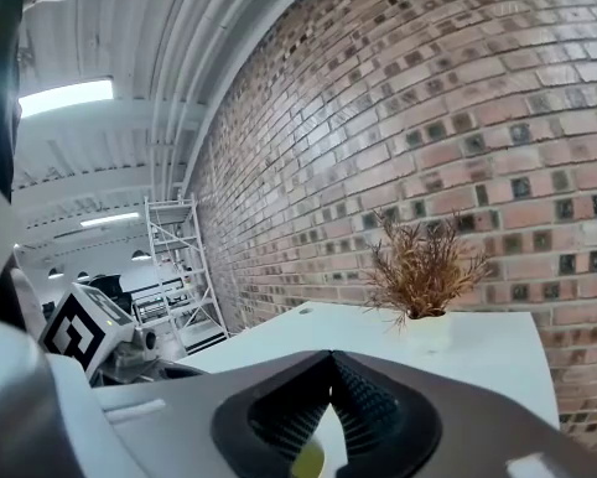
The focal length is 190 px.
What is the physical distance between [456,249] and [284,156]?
0.76 metres

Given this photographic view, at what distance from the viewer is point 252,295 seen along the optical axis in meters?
1.34

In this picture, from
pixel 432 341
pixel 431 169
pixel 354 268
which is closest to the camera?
pixel 432 341

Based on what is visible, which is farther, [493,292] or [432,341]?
[493,292]

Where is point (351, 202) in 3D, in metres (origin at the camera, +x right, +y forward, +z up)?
(0.167, 0.588, 0.121)

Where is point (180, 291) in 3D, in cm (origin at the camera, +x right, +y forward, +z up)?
(-181.7, 262.6, -74.5)

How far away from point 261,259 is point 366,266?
27.54 inches

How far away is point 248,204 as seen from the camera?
1161mm

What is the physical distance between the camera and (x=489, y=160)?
274 mm

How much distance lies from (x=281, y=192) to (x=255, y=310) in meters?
0.90

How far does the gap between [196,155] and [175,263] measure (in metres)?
1.33

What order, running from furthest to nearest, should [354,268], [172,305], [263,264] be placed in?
1. [172,305]
2. [263,264]
3. [354,268]

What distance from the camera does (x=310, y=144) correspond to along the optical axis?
0.70m

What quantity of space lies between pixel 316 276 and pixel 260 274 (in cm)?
50.9

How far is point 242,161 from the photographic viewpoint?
1.17m

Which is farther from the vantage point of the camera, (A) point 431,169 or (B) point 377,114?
(B) point 377,114

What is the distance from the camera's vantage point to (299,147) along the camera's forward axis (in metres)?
0.75

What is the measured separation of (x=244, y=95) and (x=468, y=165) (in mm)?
1311

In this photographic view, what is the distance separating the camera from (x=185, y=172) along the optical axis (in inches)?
113.69

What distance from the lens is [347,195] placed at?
597 mm

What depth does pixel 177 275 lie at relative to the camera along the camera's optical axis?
6.943 feet

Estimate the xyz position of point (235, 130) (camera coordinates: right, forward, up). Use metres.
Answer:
(-0.438, 1.209, 0.734)

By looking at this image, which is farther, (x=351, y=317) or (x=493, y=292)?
(x=351, y=317)
